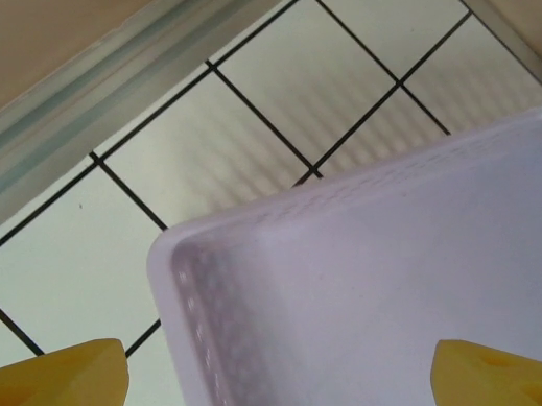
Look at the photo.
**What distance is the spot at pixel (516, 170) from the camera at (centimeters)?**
about 31.5 centimeters

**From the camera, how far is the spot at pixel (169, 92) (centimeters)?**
about 27.9 centimeters

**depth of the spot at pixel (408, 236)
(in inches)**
about 11.4 inches

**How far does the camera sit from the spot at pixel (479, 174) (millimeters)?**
about 308 millimeters

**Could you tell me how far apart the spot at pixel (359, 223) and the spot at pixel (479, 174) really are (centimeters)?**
about 10.5 centimeters

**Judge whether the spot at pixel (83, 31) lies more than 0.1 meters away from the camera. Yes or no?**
yes

